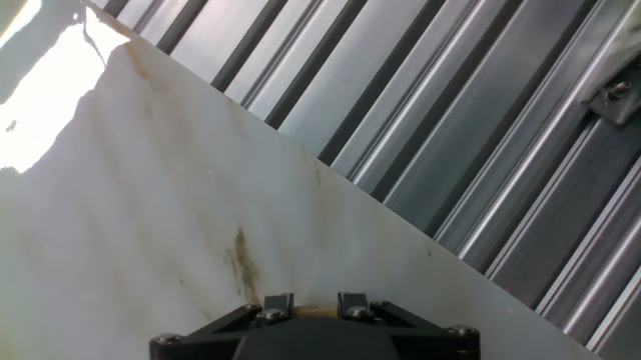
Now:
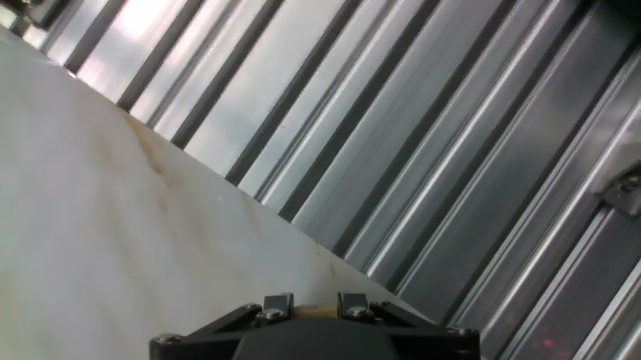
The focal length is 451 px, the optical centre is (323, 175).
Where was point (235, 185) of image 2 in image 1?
[222, 92]
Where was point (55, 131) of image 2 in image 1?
[43, 35]
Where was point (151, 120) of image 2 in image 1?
[139, 25]
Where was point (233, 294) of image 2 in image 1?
[220, 201]
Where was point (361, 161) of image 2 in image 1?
[348, 69]
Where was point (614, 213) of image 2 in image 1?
[601, 122]
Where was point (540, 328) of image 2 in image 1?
[527, 237]
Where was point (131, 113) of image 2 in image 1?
[118, 19]
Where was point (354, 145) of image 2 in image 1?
[341, 53]
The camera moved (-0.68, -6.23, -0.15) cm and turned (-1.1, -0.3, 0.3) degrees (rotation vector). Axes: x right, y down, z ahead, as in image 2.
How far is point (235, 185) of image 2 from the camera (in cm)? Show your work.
Same point in image 1: (222, 92)
Lens distortion: small
Corrected for the turn = (222, 92) rotated by (1.1, 0.3, -0.3) degrees = (224, 84)
Parallax in y = 84 − 185 = -101 px
Pixels from centre = 84 − 175 = -91 px
Depth = (focal length × move down − pixels from centre × move ahead) / parallax = (451 × (-6.23) − (-91) × (-0.15)) / (-101) = (-2809.73 − 13.65) / (-101) = -2823.38 / (-101) = 28.0 cm
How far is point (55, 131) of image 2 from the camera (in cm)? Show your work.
Same point in image 1: (43, 35)
Lens distortion: small
Corrected for the turn = (43, 35) rotated by (1.1, 0.3, -0.3) degrees = (44, 27)
Parallax in y = 27 − 131 = -104 px
Pixels from centre = 27 − 175 = -148 px
Depth = (focal length × move down − pixels from centre × move ahead) / parallax = (451 × (-6.23) − (-148) × (-0.15)) / (-104) = (-2809.73 − 22.2) / (-104) = -2831.93 / (-104) = 27.2 cm
